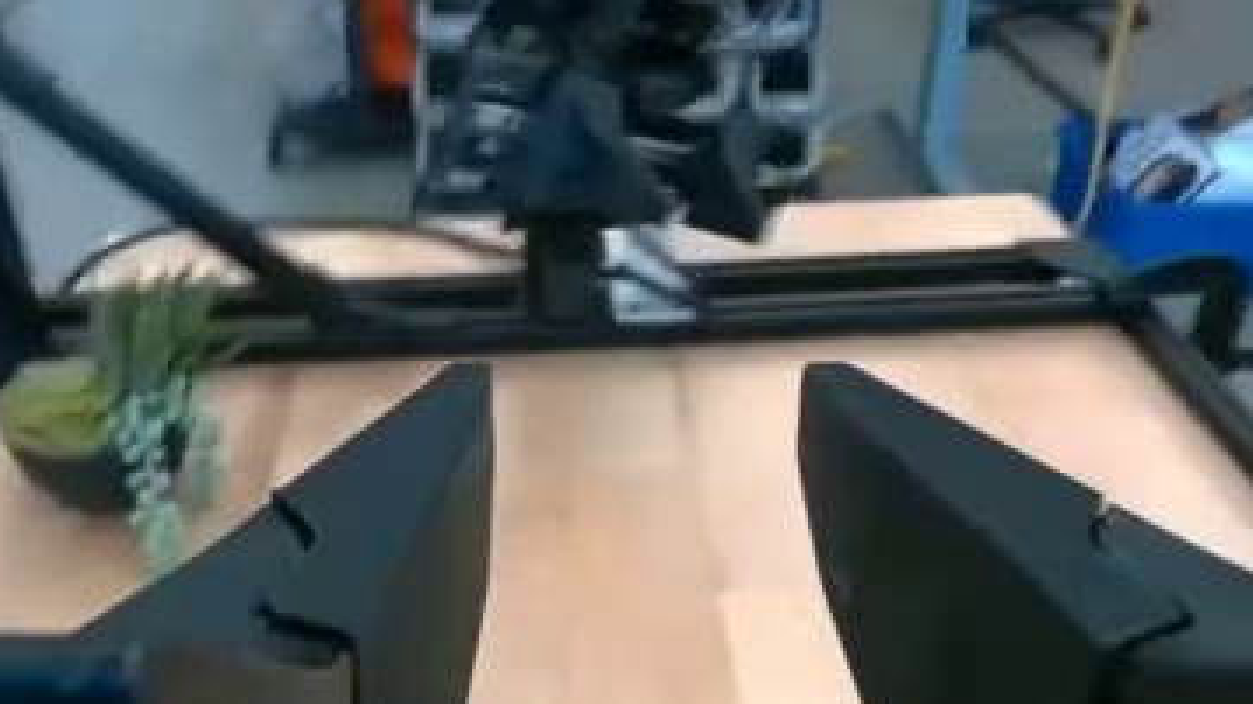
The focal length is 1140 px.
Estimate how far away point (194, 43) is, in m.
3.311
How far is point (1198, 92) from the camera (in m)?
2.806
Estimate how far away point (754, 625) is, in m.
0.530
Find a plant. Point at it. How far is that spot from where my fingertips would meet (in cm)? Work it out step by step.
Where the fingertips would meet: at (644, 406), depth ≈ 10.9 cm
Plant: at (159, 348), depth ≈ 59.1 cm
Forward = object depth - fingertip depth = 59.1 - 10.9 = 48.2 cm
Right of the fingertips ≈ -20.6 cm
Down from the fingertips ≈ 5.2 cm
Total distance = √(forward² + right² + down²) = √(48.2² + (-20.6)² + 5.2²) = 52.7 cm
